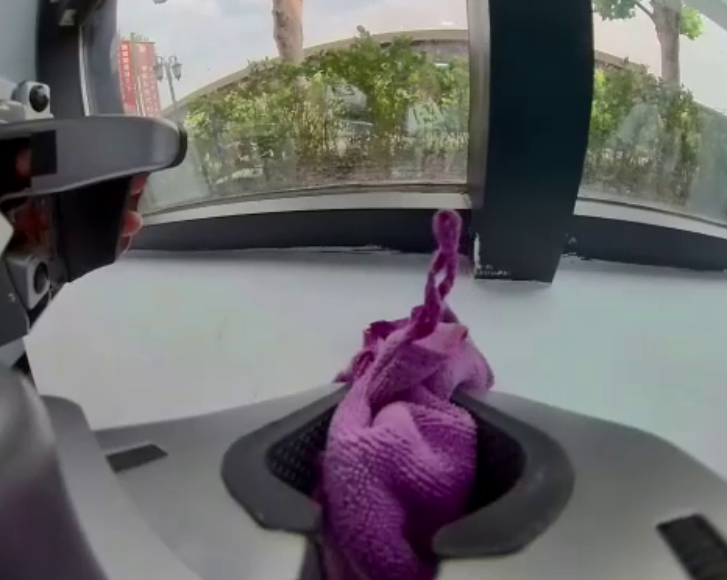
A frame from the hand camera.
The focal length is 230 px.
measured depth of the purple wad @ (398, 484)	6.0 centimetres
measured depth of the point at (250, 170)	33.6 centimetres
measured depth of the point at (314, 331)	18.6 centimetres
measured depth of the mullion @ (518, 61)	8.5 centimetres
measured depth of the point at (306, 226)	25.9 centimetres
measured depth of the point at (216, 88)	26.5 centimetres
